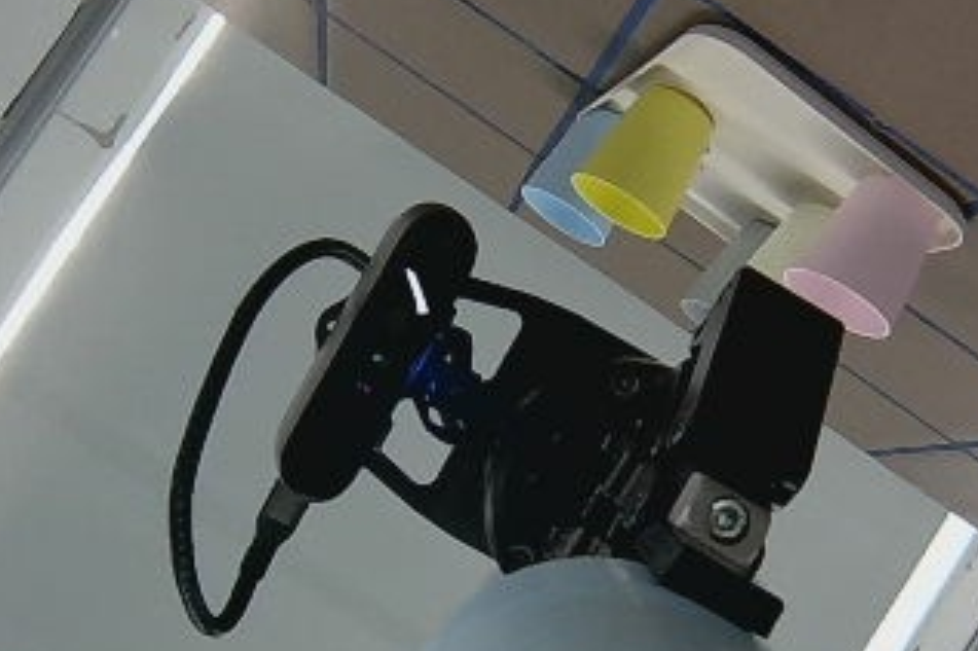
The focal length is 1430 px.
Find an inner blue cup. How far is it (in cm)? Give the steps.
Location: (547, 192)
Edge pixels: (564, 234), (573, 123)
Apparent size = √((573 − 564)² + (234 − 123)²) = 111 px
Actual size ≈ 8.5 cm
Distance from the camera = focal length × actual size / apparent size = 1430 × 8.5 / 111 = 109.5 cm
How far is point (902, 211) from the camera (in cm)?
88.6
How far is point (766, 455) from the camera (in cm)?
29.6
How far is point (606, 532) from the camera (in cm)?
31.3
